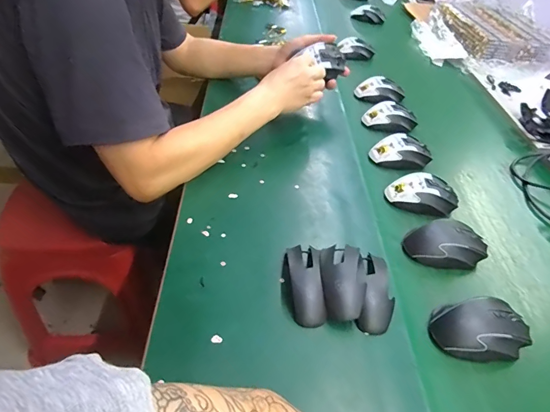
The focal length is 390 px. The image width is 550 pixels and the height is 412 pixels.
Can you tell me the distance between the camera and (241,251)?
522 mm

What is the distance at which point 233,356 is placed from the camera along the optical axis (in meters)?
0.420

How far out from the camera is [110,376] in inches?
7.68

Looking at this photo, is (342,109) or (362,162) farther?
(342,109)

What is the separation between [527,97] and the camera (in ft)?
3.186

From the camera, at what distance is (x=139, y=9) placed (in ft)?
1.982

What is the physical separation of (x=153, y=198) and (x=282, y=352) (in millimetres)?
315

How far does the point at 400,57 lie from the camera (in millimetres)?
1129

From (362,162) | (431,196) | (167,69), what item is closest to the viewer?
(431,196)

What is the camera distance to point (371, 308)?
0.451 meters

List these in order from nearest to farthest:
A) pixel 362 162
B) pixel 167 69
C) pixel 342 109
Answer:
pixel 362 162 < pixel 342 109 < pixel 167 69

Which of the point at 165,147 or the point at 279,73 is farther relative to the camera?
the point at 279,73

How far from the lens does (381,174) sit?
0.692m

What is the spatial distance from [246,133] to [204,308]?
0.305 meters

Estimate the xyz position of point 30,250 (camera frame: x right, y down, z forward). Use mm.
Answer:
(-528, 96, 828)

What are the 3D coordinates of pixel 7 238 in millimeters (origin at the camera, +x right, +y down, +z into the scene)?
(-554, 68, 796)

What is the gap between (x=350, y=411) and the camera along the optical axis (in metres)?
0.397

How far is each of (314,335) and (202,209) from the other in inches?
9.88

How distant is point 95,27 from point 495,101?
2.991 ft

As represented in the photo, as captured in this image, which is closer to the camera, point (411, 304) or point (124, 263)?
point (411, 304)

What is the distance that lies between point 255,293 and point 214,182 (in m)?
0.221

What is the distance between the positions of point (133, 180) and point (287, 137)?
0.302m

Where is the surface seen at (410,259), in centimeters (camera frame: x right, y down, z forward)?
(19.7, 7.7, 55.7)
